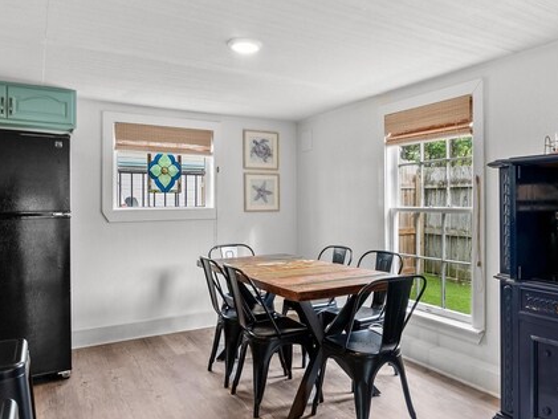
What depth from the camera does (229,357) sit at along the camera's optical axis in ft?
11.1

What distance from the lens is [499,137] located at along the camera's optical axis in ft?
9.95

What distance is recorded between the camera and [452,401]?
2953 millimetres

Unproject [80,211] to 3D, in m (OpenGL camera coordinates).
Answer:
(-1.83, -0.02, -4.36)

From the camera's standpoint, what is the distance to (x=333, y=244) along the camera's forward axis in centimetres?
483

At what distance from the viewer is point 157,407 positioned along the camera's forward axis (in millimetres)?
3028

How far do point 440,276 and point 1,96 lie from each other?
3.75m

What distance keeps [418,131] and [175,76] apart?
6.51 feet

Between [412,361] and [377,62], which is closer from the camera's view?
[377,62]

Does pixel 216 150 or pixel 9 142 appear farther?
pixel 216 150

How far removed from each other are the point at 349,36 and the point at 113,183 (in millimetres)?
2850

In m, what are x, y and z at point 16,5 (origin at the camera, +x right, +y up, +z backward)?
(-1.26, 0.99, -2.30)

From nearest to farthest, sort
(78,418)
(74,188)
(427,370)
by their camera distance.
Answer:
(78,418) → (427,370) → (74,188)

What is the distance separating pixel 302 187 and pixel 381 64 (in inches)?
94.4

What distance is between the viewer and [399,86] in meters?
3.83

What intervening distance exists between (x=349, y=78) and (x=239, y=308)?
196cm

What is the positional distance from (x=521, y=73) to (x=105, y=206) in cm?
371

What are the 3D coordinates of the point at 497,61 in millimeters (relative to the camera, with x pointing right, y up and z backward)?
(1515, 1022, -3027)

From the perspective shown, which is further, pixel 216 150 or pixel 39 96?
pixel 216 150

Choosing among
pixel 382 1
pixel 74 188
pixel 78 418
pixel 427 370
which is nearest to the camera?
pixel 382 1

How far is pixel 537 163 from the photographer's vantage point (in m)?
2.28

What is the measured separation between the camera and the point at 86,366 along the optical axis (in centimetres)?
386

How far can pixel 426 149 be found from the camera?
12.8 feet
